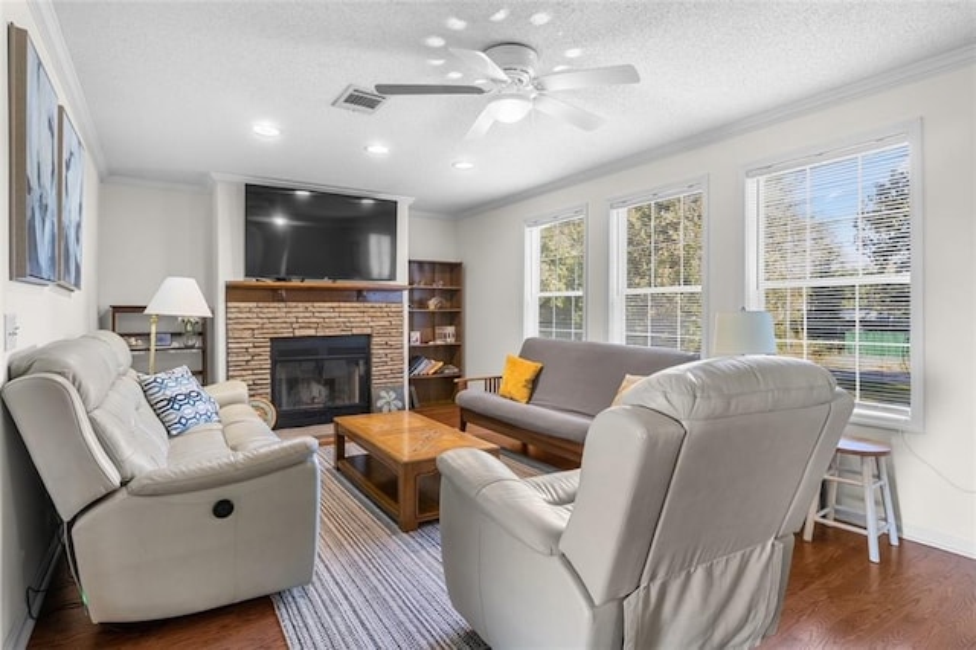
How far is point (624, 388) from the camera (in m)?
3.782
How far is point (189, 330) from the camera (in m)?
5.230
